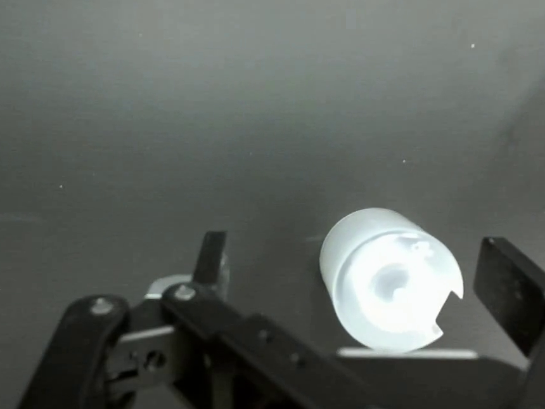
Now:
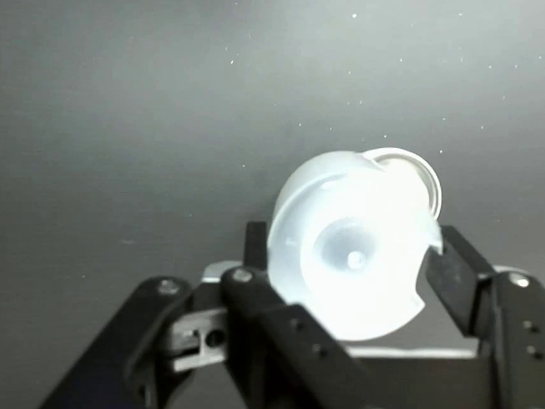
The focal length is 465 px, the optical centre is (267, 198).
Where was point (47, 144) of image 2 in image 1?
[136, 122]
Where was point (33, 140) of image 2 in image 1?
[112, 122]
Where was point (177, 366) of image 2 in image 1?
on the gripper
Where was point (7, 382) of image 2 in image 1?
out of view
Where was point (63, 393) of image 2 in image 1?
on the gripper
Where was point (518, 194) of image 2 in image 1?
out of view
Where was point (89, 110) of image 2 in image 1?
[183, 38]
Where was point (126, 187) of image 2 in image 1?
[285, 149]
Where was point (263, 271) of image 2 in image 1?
on the gripper
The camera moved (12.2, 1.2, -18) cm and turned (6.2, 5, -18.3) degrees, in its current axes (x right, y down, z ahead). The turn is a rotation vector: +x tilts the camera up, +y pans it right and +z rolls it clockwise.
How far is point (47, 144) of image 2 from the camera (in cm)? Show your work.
In image 1: (136, 122)
Lens distortion: small
With the camera's turn undone = (136, 122) rotated by (-6.2, -5, 18.3) degrees = (117, 127)
Disparity in x = 117 - 47 = 70 px
Pixels from centre = 117 - 267 = -150 px
Depth = (focal length · move right - pixels from centre · move ahead) / disparity = (465 · 12.2 - (-150) · (-18)) / 70 = (5673 - 2700) / 70 = 2973 / 70 = 42.5 cm
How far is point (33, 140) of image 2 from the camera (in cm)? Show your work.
In image 1: (112, 122)
Lens distortion: small
With the camera's turn undone = (112, 122) rotated by (-6.2, -5, 18.3) degrees = (94, 119)
Disparity in x = 94 - 33 = 61 px
Pixels from centre = 94 - 267 = -173 px
Depth = (focal length · move right - pixels from centre · move ahead) / disparity = (465 · 12.2 - (-173) · (-18)) / 61 = (5673 - 3114) / 61 = 2559 / 61 = 42.0 cm
